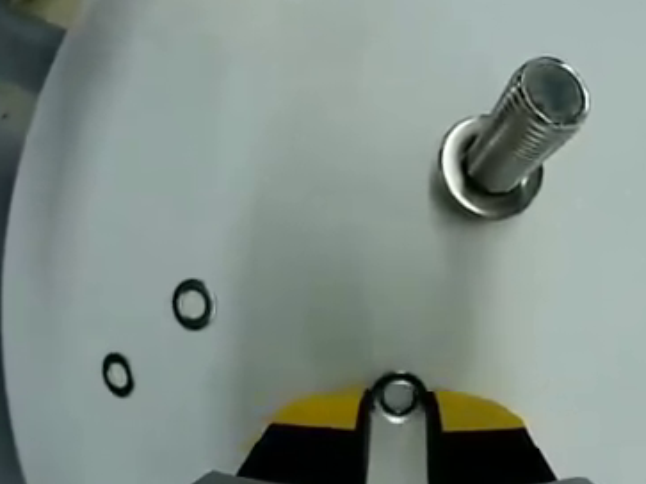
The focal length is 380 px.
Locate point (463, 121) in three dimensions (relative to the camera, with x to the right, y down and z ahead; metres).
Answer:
(0.046, -0.041, 0.116)

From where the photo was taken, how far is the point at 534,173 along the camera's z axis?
4.23 inches

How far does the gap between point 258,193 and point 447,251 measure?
0.072m

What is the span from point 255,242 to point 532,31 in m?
0.153

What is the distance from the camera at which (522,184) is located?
0.354 feet

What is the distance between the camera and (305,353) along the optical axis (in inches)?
5.06

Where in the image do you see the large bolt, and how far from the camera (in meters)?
[513,139], 0.077 meters

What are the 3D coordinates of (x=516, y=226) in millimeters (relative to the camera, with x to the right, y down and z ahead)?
(69, -5, 123)

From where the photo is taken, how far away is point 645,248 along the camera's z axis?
0.369 feet

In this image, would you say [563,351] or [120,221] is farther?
[120,221]

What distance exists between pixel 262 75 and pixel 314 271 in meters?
0.085

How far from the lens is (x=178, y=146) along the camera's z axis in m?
0.149

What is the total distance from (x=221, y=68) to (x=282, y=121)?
4.3 centimetres

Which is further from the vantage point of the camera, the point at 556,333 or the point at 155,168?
the point at 155,168

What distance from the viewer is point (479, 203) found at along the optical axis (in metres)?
0.112

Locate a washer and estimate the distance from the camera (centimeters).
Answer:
[399,394], 12.1 centimeters

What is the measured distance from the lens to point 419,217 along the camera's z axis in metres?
0.129

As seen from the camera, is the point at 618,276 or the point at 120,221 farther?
the point at 120,221

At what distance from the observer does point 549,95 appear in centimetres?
6.3
